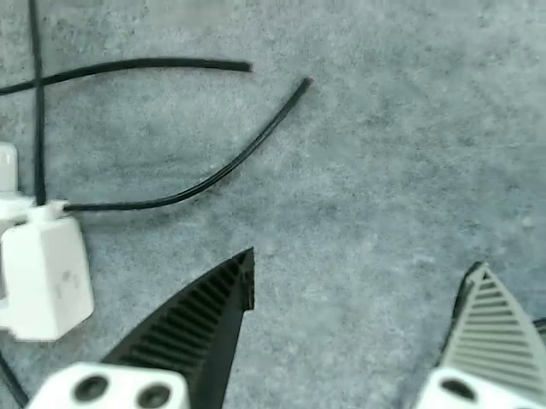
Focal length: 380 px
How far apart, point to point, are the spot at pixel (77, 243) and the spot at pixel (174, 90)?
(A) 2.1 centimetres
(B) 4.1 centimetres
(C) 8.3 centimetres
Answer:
(C) 8.3 centimetres
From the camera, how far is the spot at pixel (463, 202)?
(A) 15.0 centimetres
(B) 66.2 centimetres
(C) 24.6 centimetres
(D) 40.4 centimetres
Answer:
(A) 15.0 centimetres
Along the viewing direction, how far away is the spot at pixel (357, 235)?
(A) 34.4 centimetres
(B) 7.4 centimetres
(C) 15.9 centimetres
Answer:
(C) 15.9 centimetres
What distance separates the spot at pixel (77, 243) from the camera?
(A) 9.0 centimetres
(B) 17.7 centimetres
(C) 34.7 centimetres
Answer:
(B) 17.7 centimetres
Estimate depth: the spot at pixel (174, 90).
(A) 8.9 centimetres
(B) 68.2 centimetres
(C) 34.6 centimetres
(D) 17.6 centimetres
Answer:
(D) 17.6 centimetres
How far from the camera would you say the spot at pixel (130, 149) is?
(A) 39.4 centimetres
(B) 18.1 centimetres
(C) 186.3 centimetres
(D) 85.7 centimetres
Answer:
(B) 18.1 centimetres
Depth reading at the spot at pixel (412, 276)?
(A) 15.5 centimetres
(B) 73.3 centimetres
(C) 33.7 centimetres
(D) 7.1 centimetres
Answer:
(A) 15.5 centimetres
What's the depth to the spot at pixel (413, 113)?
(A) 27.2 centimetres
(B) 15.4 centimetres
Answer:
(B) 15.4 centimetres
